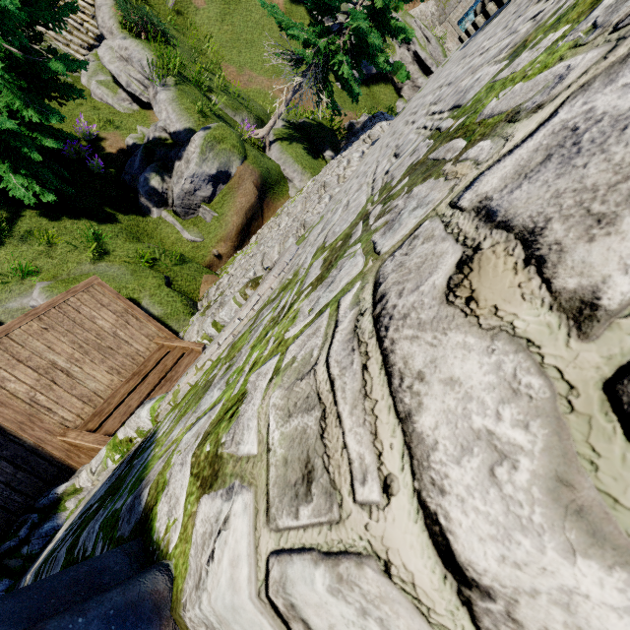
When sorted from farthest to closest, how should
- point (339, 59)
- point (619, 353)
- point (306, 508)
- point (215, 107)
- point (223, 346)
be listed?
point (215, 107) > point (339, 59) > point (223, 346) > point (306, 508) > point (619, 353)

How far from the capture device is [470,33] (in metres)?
7.78

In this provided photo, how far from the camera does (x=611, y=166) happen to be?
497 millimetres

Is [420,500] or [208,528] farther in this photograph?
[208,528]

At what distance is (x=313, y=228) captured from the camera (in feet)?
17.4

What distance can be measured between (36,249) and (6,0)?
5024 millimetres

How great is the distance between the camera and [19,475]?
14.5 feet

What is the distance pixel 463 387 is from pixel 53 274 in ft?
34.2

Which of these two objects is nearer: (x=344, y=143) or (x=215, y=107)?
(x=215, y=107)

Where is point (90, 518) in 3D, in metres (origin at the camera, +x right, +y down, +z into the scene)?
(-1.71, 1.54, 2.39)

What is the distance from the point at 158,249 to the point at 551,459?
10.8 meters

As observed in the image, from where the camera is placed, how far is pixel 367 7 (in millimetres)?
11430

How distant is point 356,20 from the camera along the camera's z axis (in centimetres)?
988

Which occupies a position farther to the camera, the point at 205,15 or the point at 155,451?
the point at 205,15

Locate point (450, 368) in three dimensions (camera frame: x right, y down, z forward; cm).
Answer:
(25, 10, 57)

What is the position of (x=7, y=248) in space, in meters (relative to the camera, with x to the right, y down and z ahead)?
(-7.79, -1.68, 7.98)

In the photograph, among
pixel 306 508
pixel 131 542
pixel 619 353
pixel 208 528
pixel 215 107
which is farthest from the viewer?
pixel 215 107

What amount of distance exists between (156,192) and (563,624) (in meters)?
11.9

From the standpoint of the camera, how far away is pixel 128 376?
6.07 metres

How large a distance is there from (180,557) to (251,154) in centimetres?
1216

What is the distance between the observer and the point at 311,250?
313 cm

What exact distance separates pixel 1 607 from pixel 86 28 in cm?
2082

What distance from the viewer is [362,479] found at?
2.03ft
